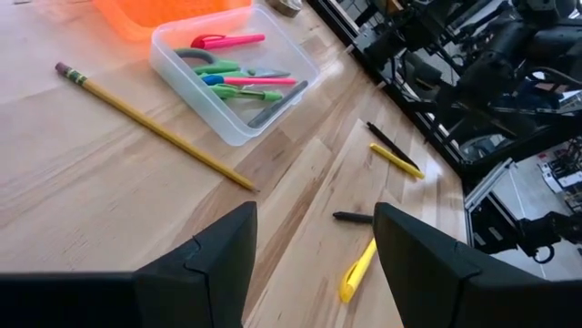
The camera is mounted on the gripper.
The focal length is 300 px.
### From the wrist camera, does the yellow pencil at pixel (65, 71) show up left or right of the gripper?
Left

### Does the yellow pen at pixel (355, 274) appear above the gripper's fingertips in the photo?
No

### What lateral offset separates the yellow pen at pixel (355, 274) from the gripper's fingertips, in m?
Right: 0.054m

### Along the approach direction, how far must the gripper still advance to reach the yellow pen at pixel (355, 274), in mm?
154mm

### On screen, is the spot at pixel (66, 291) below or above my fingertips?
Below

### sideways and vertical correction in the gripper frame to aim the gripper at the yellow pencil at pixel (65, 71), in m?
Left: 0.184m and up: 0.048m

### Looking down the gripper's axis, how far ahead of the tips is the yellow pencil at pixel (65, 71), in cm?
13.7cm

